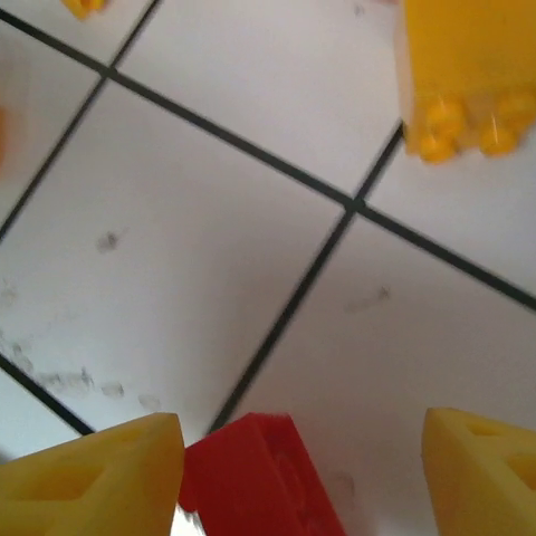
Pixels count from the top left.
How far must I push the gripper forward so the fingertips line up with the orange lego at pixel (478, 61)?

4.1 cm

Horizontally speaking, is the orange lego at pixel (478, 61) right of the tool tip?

yes

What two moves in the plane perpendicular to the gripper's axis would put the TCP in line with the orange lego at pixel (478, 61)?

right: 4.0 cm, up: 7.1 cm

